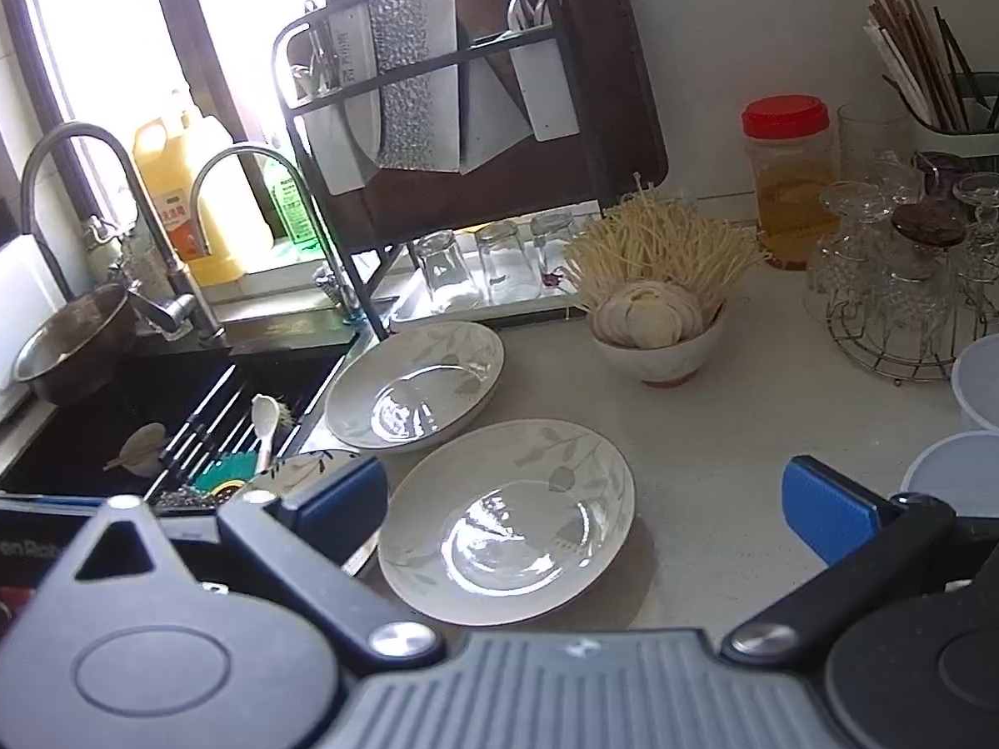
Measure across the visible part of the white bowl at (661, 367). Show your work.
True size ≈ 8.7 cm
Edges: (609, 363), (717, 343)
Apparent size = √((717 − 609)² + (363 − 343)²) = 110 px
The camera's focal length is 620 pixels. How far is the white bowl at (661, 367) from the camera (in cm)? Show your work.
Distance = focal length × true size ÷ apparent size = 620 × 8.7 ÷ 110 = 49.0 cm
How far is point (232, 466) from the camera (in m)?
0.677
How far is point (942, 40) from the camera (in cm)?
53.4
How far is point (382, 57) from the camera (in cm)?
51.2
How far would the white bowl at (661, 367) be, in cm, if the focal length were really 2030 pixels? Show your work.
Distance = focal length × true size ÷ apparent size = 2030 × 8.7 ÷ 110 = 160.6 cm
